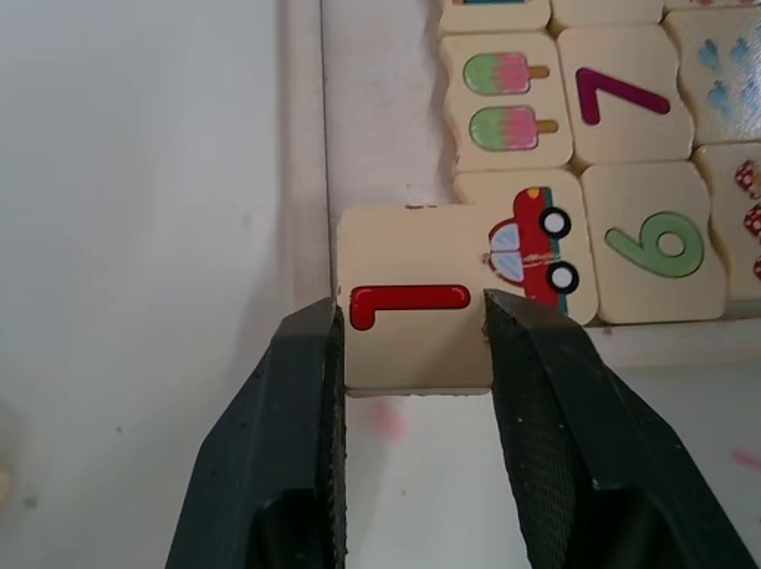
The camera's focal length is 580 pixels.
(1) Please tell me the depth of the green digit near (x=645, y=253) as seen from the camera. (Unit: centimeters) A rough figure will do. Use a full sentence.
Solution: In this image, the depth of the green digit near (x=645, y=253) is roughly 12 cm.
(2) How much does the green digit near (x=645, y=253) measure along its longest side? (Unit: centimeters) A rough figure will do. Use a full sentence.
Solution: At full length, the green digit near (x=645, y=253) measures close to 2 cm.
(3) For a 2.6 cm opening, is the green digit near (x=645, y=253) narrow enough? Write 1 for yes and 0 for no.
Solution: 1
